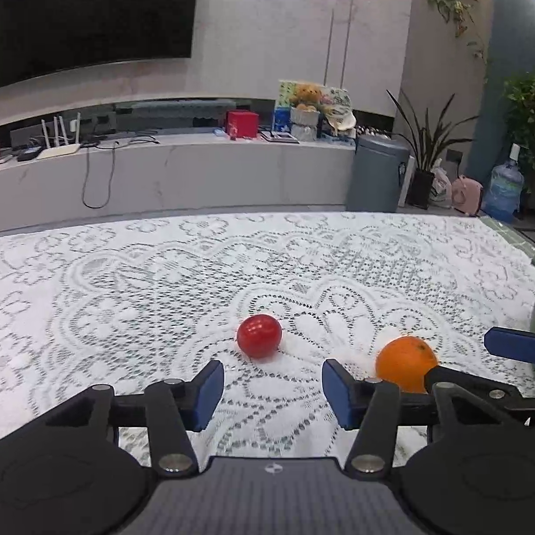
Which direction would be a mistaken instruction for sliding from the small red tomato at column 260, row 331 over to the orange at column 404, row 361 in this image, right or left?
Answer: left
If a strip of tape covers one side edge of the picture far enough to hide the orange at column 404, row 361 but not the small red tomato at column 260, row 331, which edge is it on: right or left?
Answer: right
